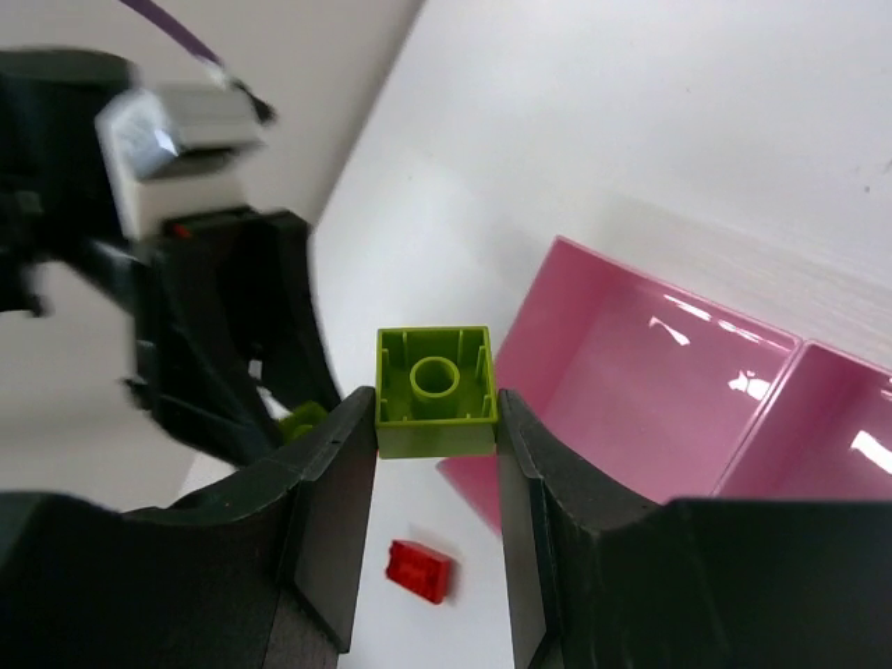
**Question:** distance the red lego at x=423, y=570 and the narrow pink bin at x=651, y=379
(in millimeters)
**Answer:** Approximately 229 mm.

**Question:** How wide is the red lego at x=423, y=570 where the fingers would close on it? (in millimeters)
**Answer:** Approximately 36 mm.

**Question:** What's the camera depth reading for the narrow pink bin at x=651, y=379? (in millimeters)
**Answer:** Approximately 337 mm.

